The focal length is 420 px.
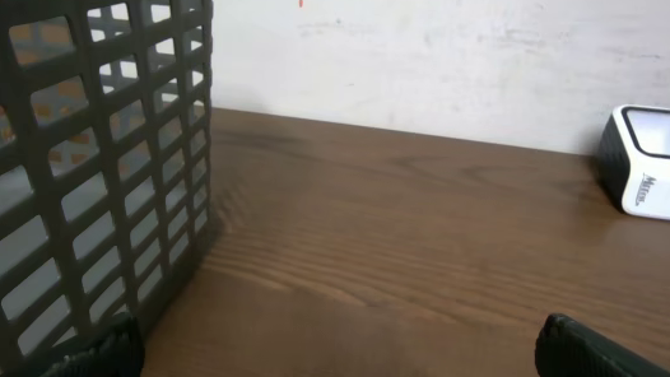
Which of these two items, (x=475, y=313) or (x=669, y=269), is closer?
(x=475, y=313)

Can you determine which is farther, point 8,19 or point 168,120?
point 168,120

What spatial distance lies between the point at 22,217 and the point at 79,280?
0.051 metres

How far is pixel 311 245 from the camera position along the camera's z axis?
14.95 inches

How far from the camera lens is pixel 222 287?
1.077 ft

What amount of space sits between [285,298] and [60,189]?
0.191 meters

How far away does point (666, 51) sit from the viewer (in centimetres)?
49.6

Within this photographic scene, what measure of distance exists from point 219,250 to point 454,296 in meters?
0.203

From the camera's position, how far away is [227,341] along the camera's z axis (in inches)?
11.24

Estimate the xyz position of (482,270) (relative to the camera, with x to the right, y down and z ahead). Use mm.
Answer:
(129, 72, 362)

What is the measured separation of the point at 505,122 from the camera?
1.905ft

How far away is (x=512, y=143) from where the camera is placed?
1.938 feet

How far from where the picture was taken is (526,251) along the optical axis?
1.271ft

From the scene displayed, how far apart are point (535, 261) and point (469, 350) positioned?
0.132 m

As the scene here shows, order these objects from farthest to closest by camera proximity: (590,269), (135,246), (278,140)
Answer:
(278,140) → (590,269) → (135,246)

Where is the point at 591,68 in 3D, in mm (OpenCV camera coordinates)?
(327, -153, 522)

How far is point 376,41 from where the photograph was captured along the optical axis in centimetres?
56.7
